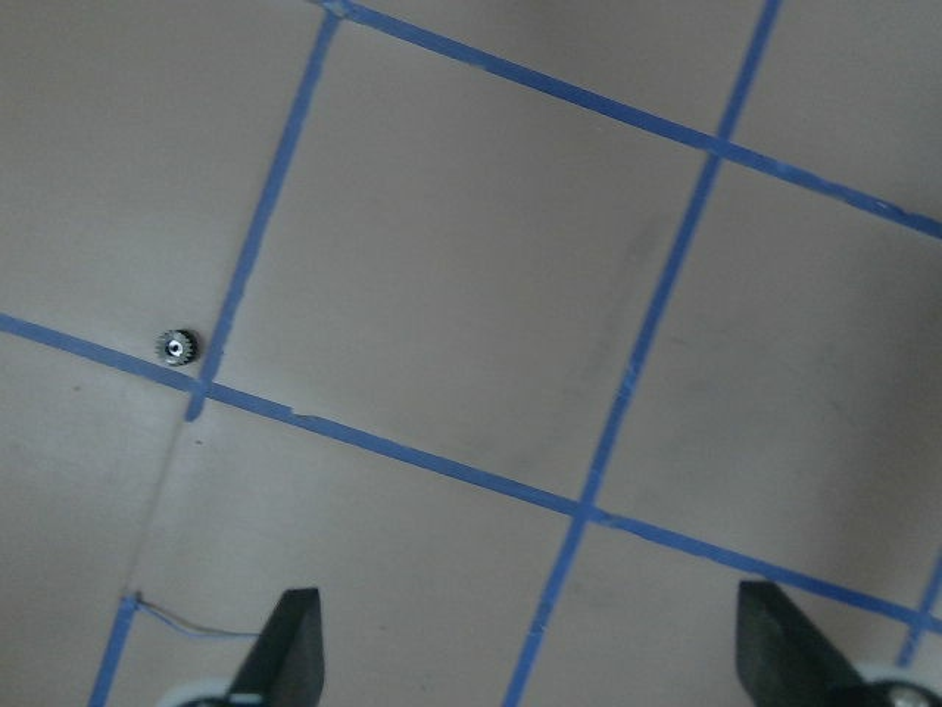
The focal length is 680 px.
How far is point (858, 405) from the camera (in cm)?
43.2
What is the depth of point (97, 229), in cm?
40.6
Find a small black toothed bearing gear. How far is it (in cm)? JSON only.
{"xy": [178, 346], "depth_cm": 41.0}
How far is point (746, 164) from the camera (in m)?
0.42
